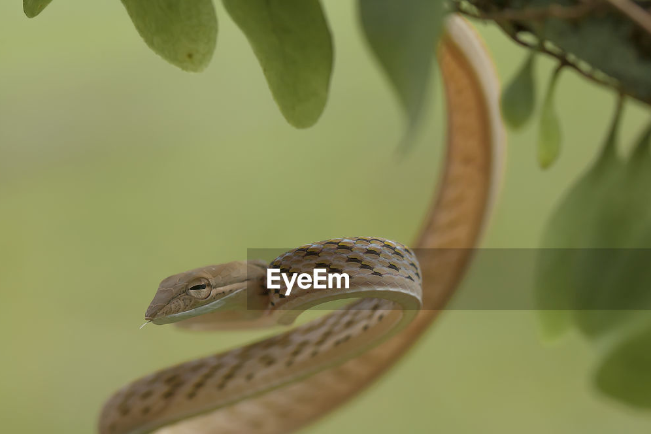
[request] What's the overall length of the green leaf at (572, 238)?
[A] 1.6 in
[B] 2.4 in
[reply] [B] 2.4 in
